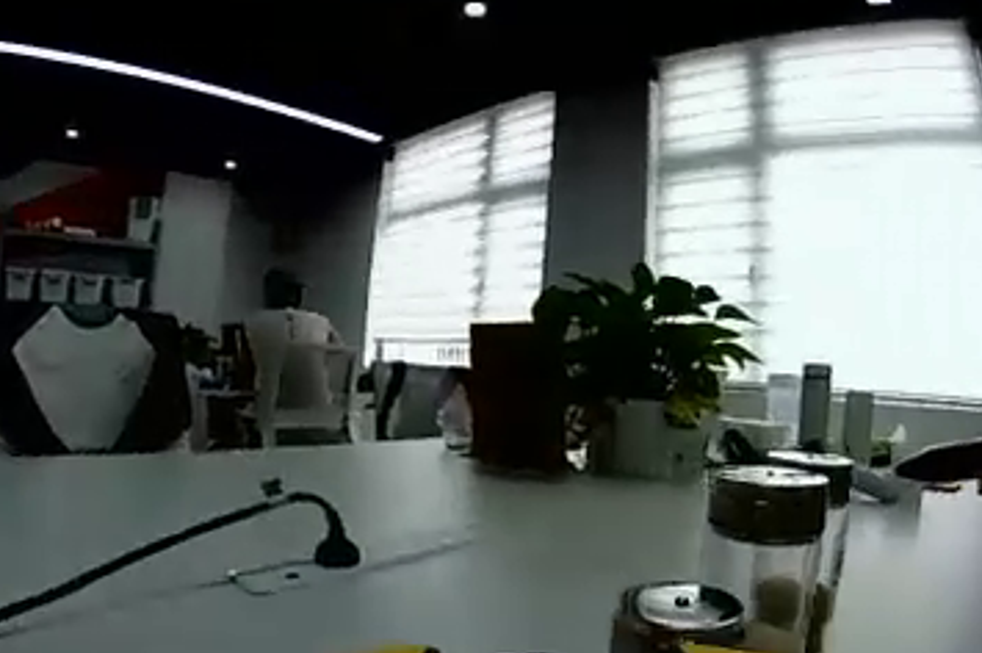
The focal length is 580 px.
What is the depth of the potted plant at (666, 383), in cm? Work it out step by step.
Physical size ≈ 32.7 cm
Opposite edges: (630, 285), (695, 462)
Size in the image = sqrt((695 - 630)^2 + (462 - 285)^2) = 189 px
Depth = focal length * physical size / size in the image = 580 * 32.7 / 189 = 100.3 cm
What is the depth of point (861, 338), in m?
2.235
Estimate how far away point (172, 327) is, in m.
1.007
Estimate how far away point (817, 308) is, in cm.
235.4
